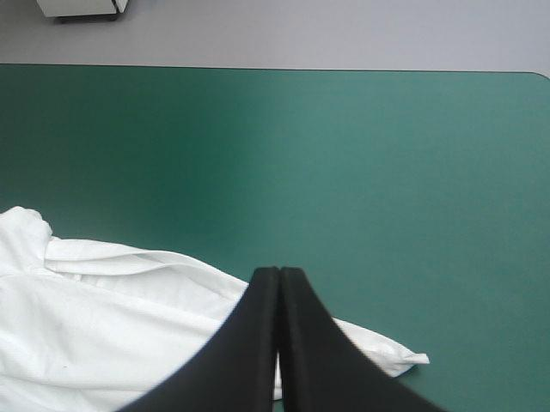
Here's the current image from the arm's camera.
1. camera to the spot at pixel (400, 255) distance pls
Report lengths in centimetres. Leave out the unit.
47.3
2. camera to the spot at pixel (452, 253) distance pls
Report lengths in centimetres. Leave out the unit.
47.0
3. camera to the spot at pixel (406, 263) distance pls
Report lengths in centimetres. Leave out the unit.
46.7
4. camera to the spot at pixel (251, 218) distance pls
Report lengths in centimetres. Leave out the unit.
51.4
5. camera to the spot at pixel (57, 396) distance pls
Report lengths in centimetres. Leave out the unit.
40.8
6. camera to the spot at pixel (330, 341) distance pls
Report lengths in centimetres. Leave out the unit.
8.1
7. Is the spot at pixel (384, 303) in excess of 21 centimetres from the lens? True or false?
True.
